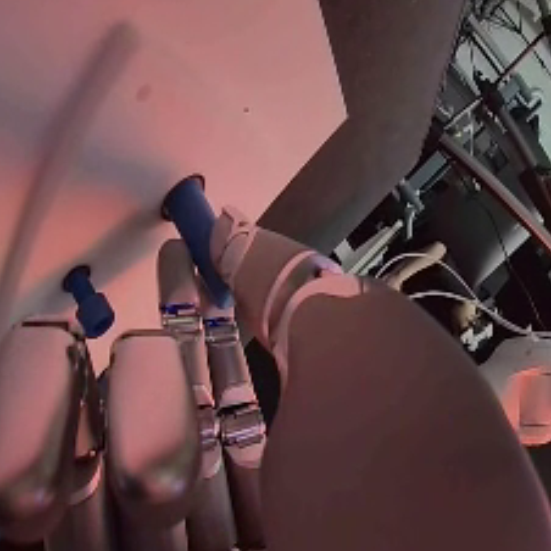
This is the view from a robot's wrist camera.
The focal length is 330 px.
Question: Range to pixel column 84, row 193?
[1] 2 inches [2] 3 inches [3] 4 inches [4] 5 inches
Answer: [3]

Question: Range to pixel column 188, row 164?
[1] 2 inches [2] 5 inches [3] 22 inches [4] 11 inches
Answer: [2]

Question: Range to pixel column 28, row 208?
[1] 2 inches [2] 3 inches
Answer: [2]

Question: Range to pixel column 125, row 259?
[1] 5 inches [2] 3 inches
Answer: [1]

